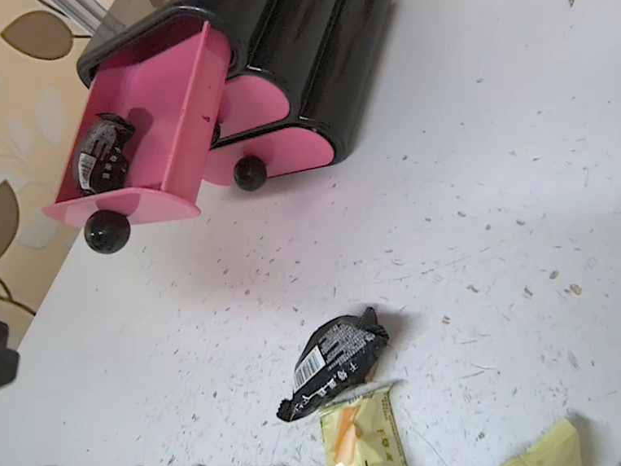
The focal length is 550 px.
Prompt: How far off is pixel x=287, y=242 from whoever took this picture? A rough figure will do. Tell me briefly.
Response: Pixel x=287, y=242 sits 47 cm from the camera.

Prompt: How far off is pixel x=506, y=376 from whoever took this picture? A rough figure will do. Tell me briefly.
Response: Pixel x=506, y=376 sits 30 cm from the camera.

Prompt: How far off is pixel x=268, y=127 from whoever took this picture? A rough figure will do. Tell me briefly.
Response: Pixel x=268, y=127 sits 46 cm from the camera.

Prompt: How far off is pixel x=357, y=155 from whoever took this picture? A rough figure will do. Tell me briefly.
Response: Pixel x=357, y=155 sits 46 cm from the camera.

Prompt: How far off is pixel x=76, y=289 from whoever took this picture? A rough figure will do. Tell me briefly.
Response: Pixel x=76, y=289 sits 70 cm from the camera.

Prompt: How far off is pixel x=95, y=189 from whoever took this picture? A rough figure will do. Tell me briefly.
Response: Pixel x=95, y=189 sits 42 cm from the camera.

